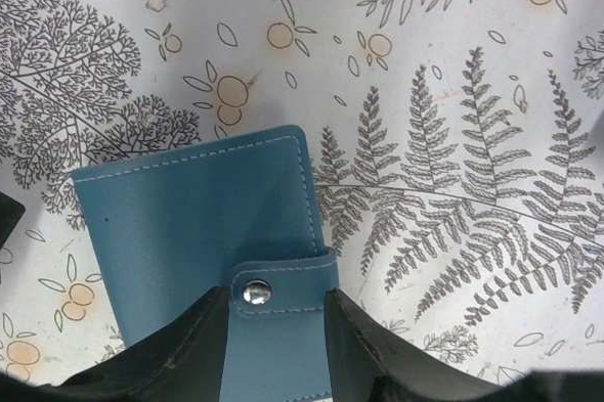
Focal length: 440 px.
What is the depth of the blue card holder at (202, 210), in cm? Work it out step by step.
Actual size ≈ 7.9 cm
Opposite edges: (112, 302), (335, 253)
Size in the image = √((335 - 112)² + (302 - 253)²) = 228 px
Distance from the camera = focal length × actual size / size in the image = 440 × 7.9 / 228 = 15.2 cm
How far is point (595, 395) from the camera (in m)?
0.032
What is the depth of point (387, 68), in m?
0.151
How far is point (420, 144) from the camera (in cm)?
15.9
